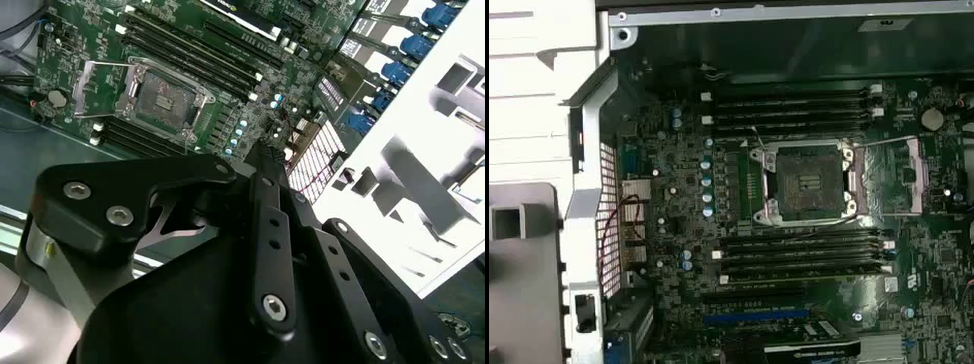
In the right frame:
Input: Looking at this photo, what's the depth of the cpu socket seen at (x=807, y=183)? A rough figure will do. Use a full sentence.
Output: The distance from the camera to the cpu socket seen at (x=807, y=183) is 0.36 metres.
Input: Need to know how much deeper the spot at pixel (x=779, y=159) is than the spot at pixel (x=813, y=36). A rough figure will do. Use a full sentence.
Output: In this image, the spot at pixel (x=779, y=159) is behind the spot at pixel (x=813, y=36) by roughly 0.11 metres.
Input: How much distance separates the camera from the spot at pixel (x=550, y=268)? A rough figure will do. Use a full sentence.
Output: In camera coordinates, the spot at pixel (x=550, y=268) has a depth of 0.37 metres.
Input: Distance of the spot at pixel (x=905, y=260) relative to the cpu socket seen at (x=807, y=183)? A rough figure will do. Use a full sentence.
Output: The Euclidean distance from the cpu socket seen at (x=807, y=183) to the spot at pixel (x=905, y=260) measures 0.11 metres.
Input: In this picture, how far from the camera is the spot at pixel (x=905, y=260)? A rough figure will do. Use a full sentence.
Output: Measured from the camera, the spot at pixel (x=905, y=260) is 0.37 metres away.
Input: Between the spot at pixel (x=588, y=124) and the spot at pixel (x=491, y=304), how much farther out is the latter? A rough figure will do. Use a full sentence.
Output: The extra depth of the spot at pixel (x=491, y=304) over the spot at pixel (x=588, y=124) is 0.13 metres.
